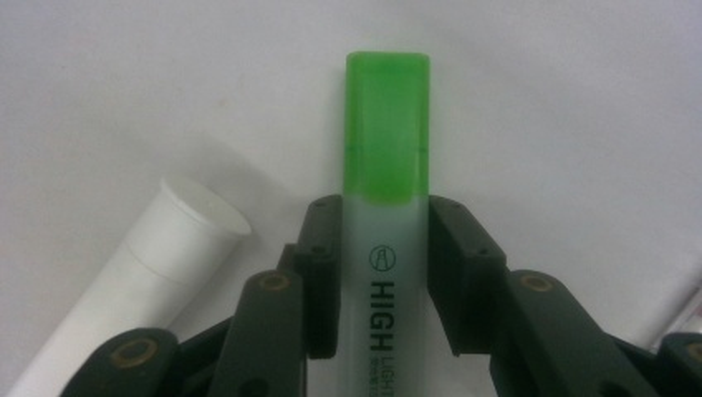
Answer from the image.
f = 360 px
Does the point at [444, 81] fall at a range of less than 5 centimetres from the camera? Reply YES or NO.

NO

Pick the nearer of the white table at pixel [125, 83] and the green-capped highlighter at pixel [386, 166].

green-capped highlighter

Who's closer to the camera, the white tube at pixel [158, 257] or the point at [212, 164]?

white tube at pixel [158, 257]

